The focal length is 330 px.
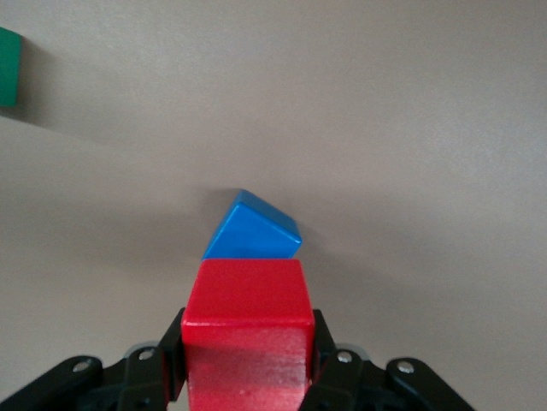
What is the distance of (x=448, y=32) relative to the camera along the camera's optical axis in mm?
234

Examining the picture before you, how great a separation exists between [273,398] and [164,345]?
1.81 inches

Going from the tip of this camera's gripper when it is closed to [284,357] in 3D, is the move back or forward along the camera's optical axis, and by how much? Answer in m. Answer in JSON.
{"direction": "back", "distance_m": 0.044}

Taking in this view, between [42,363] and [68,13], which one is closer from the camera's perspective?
[68,13]

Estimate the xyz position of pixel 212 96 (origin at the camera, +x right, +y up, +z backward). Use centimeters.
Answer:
(-4.6, 8.0, -23.9)

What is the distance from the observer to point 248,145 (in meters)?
0.248

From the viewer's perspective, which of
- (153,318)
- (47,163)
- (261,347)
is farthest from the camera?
(153,318)

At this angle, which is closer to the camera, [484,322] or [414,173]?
[414,173]

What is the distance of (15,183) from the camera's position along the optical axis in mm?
249

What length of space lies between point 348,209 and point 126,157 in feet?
0.572

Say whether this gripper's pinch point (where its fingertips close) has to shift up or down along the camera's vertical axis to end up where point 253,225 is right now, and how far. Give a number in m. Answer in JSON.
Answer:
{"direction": "up", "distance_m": 0.048}

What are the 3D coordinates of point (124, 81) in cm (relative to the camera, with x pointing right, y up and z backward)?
(-10.8, 8.9, -23.5)

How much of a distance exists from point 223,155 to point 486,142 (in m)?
0.203

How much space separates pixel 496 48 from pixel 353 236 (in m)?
0.172

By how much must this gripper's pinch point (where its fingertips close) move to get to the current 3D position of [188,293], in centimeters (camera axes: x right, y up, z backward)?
(-6.2, -1.2, -11.1)

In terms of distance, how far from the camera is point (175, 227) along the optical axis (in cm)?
26.1

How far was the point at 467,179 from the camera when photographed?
0.854ft

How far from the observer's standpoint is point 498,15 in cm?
23.3

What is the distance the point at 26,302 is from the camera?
0.892ft

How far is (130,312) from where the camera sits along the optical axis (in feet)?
0.909

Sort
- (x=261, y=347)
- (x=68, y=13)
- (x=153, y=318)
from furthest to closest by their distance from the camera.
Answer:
(x=153, y=318), (x=68, y=13), (x=261, y=347)

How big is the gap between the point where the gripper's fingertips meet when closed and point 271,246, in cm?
6.4

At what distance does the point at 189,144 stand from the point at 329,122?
0.347 feet

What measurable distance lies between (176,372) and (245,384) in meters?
0.028

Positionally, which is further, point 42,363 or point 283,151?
point 42,363

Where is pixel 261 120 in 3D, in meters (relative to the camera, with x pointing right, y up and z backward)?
(-0.010, 0.064, -0.244)

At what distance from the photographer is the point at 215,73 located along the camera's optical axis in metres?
0.236
